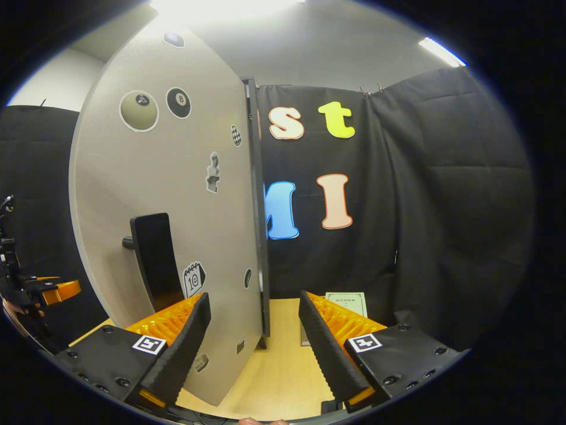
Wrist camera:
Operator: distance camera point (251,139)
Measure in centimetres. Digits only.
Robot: 39.6
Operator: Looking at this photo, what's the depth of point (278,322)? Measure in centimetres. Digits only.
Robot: 67.0
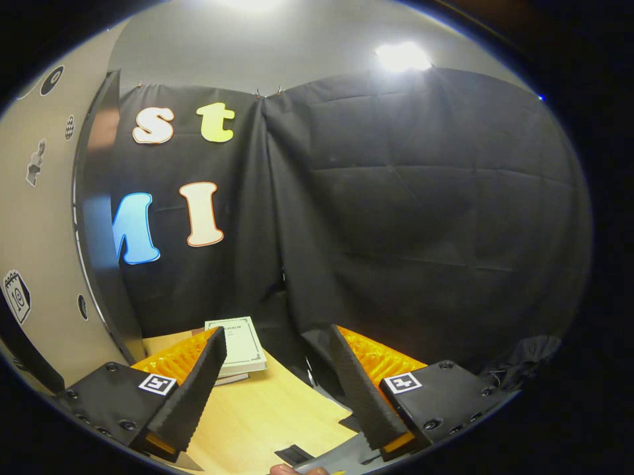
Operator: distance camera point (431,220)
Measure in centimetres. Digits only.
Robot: 62.4
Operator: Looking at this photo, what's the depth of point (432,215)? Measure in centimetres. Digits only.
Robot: 62.1
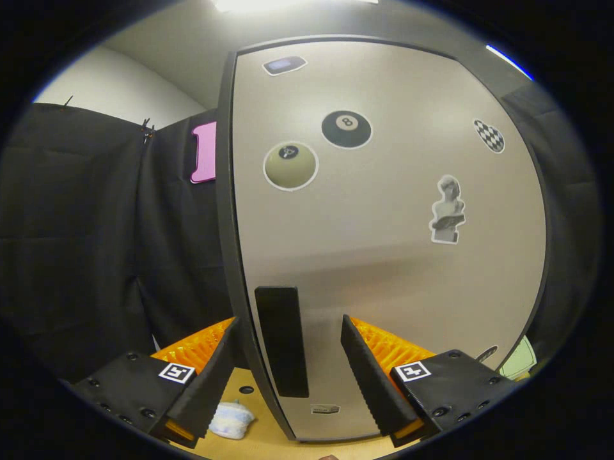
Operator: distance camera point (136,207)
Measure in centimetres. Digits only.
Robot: 69.9
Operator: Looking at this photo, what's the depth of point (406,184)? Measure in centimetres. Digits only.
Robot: 15.2
